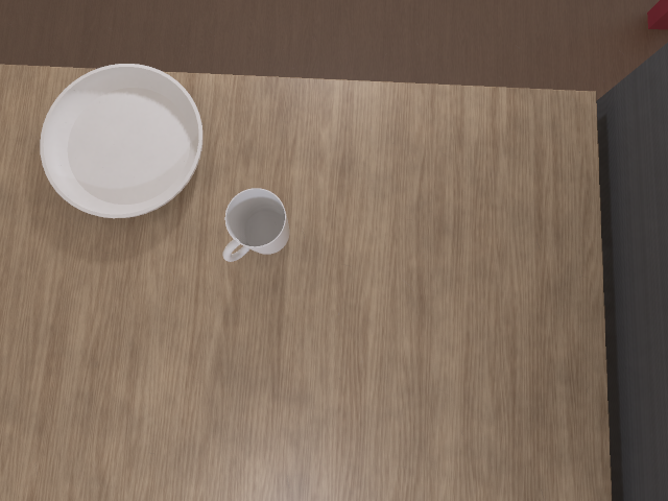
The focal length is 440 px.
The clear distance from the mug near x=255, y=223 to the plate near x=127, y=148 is 9 centimetres.
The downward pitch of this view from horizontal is 82 degrees.
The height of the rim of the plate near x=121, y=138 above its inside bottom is 2 centimetres.
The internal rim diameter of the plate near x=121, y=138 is 22 centimetres.
